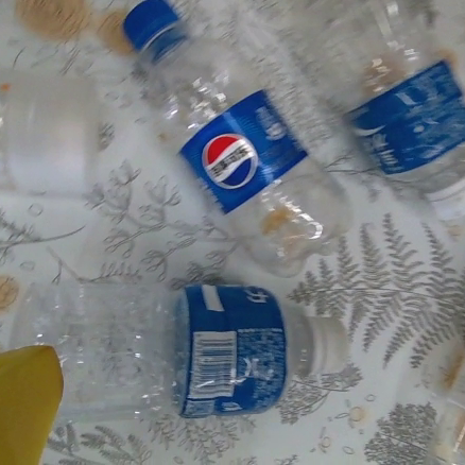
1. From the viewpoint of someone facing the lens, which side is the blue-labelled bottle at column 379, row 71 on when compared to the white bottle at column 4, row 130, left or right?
left
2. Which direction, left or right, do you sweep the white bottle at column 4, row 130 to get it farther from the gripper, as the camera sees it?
left
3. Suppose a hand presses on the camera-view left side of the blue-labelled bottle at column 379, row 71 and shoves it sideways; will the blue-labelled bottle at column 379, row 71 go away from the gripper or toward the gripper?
away from the gripper
